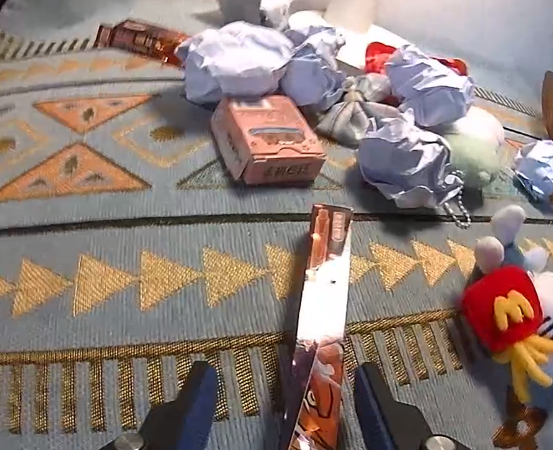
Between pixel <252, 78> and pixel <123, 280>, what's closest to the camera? pixel <123, 280>
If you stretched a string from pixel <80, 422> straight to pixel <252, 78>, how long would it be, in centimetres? about 18.2cm
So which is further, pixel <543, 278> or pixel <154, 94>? pixel <154, 94>
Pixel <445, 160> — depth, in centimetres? about 19.0cm
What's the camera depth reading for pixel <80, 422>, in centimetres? about 10.3cm
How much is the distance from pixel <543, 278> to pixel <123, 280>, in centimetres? about 19.4cm
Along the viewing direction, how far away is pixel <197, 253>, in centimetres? about 15.9cm
